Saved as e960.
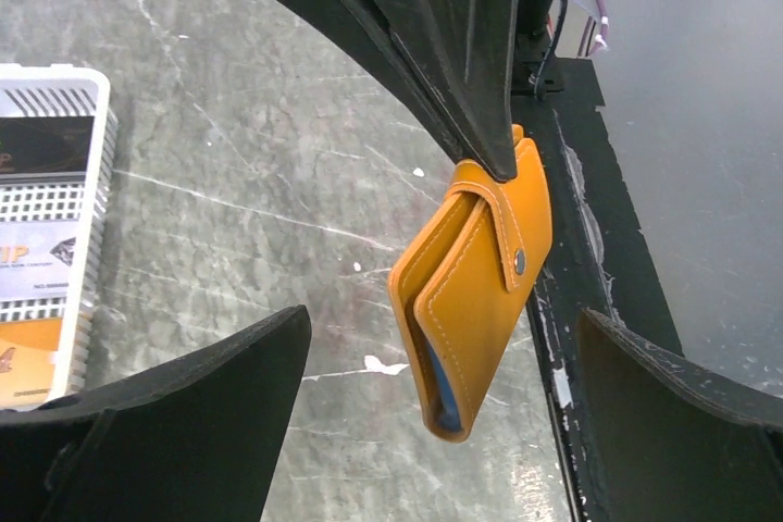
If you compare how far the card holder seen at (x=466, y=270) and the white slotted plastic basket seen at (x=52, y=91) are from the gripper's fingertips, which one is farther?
white slotted plastic basket

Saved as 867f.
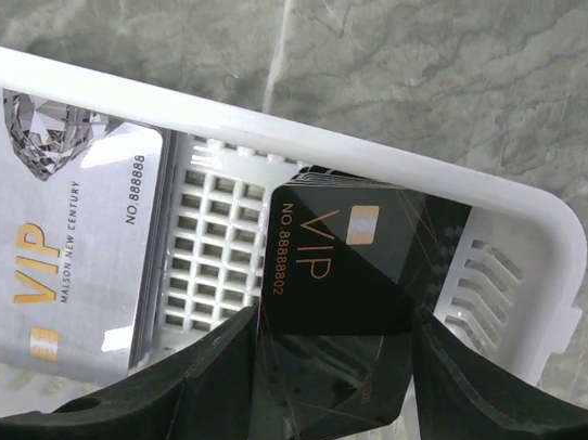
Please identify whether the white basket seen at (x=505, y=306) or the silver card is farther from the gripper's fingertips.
silver card

